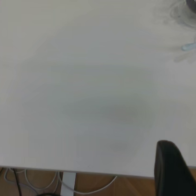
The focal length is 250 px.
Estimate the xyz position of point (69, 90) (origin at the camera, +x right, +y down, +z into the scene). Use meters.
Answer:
(-0.059, -0.016, 0.517)

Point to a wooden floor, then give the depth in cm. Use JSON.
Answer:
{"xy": [31, 179], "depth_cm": 129.1}

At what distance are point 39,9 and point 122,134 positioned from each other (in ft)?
1.214

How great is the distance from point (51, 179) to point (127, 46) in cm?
95.0

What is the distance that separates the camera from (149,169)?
0.443m

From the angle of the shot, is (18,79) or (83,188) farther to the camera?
(83,188)

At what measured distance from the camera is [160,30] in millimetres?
575

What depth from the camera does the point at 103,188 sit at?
48.03 inches

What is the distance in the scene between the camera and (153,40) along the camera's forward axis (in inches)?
22.17

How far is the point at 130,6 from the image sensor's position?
0.608 meters

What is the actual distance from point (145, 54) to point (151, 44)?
30mm

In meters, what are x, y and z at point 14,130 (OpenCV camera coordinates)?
(-0.160, 0.063, 0.485)

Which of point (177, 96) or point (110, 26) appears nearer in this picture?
point (177, 96)

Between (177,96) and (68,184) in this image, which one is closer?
(177,96)

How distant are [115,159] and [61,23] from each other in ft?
1.115

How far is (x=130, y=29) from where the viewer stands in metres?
0.579

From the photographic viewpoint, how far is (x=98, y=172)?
44.5 cm

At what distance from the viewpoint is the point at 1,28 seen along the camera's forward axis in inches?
23.37
